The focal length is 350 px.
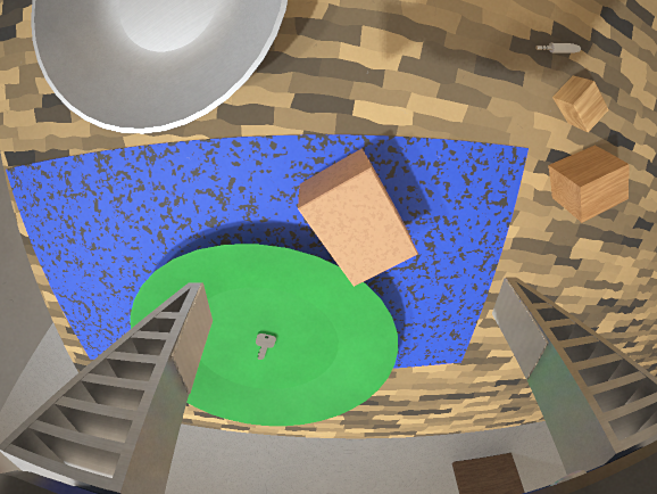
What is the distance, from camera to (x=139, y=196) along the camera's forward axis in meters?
0.244

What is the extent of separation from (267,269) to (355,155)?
110 mm

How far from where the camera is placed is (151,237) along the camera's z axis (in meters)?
0.264

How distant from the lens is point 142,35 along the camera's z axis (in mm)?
179

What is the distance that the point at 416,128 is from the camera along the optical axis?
0.229m

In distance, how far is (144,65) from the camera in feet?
0.620

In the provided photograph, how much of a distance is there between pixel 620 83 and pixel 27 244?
0.571m

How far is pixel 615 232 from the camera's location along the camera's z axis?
284mm

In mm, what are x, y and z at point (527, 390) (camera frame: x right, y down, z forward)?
(294, 210, 426)

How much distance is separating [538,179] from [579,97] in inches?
3.19

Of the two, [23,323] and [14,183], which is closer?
[14,183]

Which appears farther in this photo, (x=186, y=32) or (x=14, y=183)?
(x=14, y=183)

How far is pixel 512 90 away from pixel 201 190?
24.1cm

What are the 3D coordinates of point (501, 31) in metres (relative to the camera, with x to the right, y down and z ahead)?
(0.120, -0.150, 0.190)

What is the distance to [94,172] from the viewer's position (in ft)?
0.754

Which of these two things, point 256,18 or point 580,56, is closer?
point 256,18

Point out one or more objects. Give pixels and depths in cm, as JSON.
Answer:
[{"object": "box", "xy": [356, 219], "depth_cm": 21.7}, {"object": "bowl", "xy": [152, 46], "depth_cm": 18.4}, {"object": "key", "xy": [265, 342], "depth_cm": 32.2}, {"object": "block", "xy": [589, 182], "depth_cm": 20.5}, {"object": "plate", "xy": [306, 320], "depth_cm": 31.4}, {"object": "plug", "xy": [560, 48], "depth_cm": 18.6}]

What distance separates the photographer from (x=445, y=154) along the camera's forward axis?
0.239 meters
